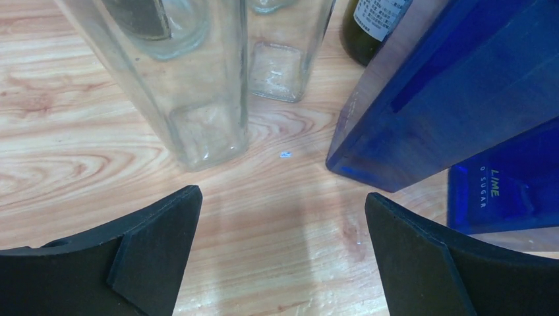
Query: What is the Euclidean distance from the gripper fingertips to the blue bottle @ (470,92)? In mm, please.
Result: 94mm
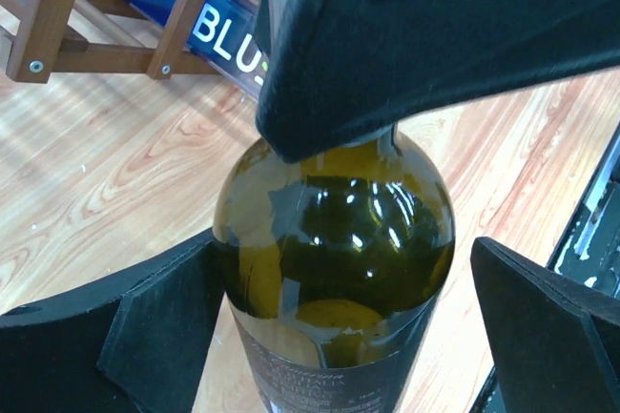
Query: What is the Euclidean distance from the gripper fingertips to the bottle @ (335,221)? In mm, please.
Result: 54mm
